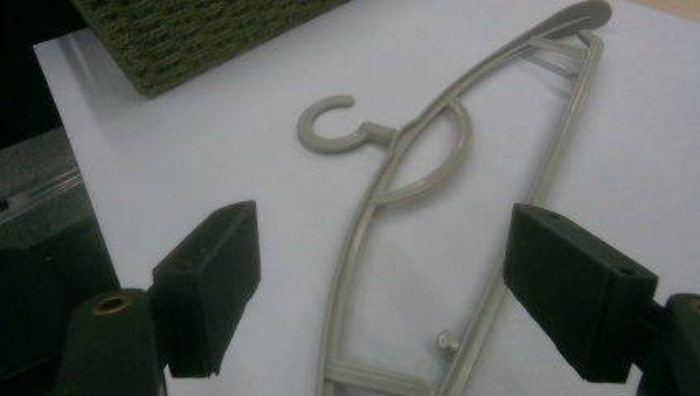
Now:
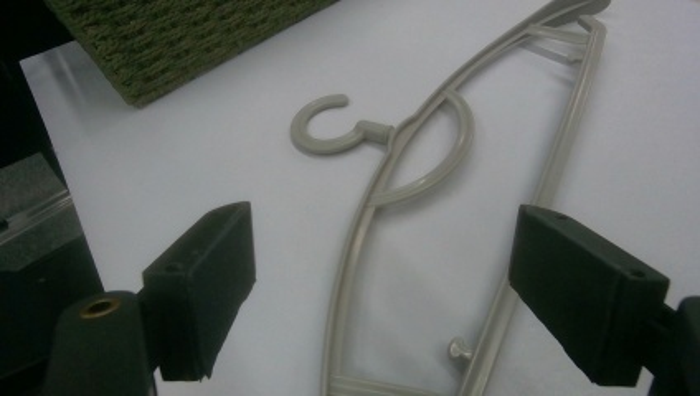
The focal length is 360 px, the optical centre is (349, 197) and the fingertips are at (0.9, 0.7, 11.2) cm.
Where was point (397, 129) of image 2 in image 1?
[399, 132]
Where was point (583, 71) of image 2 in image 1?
[580, 84]
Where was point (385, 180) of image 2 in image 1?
[386, 180]
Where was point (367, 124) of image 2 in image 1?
[371, 126]
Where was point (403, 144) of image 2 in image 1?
[405, 146]
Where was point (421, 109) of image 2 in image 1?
[423, 114]
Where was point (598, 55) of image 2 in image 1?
[595, 69]
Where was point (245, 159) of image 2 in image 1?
[252, 154]
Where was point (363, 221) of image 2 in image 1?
[363, 218]
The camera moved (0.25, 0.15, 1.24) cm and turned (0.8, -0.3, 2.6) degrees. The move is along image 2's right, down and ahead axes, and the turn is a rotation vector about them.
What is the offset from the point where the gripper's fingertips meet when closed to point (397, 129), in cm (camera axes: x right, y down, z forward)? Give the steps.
In image 1: (399, 132)
Lens distortion: small
With the camera's turn undone = (399, 132) rotated by (-0.8, 0.3, -2.6) degrees = (398, 135)
Parallax in y = 135 − 129 = 6 px, too small to triangulate
Estimated depth ≈ 25.0 cm
Right of the camera = (x − centre x) × depth ÷ focal length = (397 − 349) × 25.0 ÷ 360 = 3.3 cm
Down from the camera = (y − centre y) × depth ÷ focal length = (129 − 197) × 25.0 ÷ 360 = -4.7 cm
From the fingertips = (right, down, depth) − fingertips = (3.3, -4.7, 25.0) − (0.9, 0.7, 11.2) = (2.4, -5.4, 13.8) cm
Between the fingers? no
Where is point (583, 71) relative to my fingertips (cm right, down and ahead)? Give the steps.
In image 1: (580, 84)
Lens distortion: small
With the camera's turn undone = (580, 84) rotated by (-0.8, 0.3, -2.6) degrees = (576, 79)
Parallax in y = 79 − 71 = 8 px, too small to triangulate
Estimated depth ≈ 26.1 cm
Right of the camera ≈ 17.2 cm
Down from the camera ≈ -9.2 cm
From the fingertips = (right, down, depth) − fingertips = (17.2, -9.2, 26.1) − (0.9, 0.7, 11.2) = (16.3, -9.9, 14.9) cm
Between the fingers? no
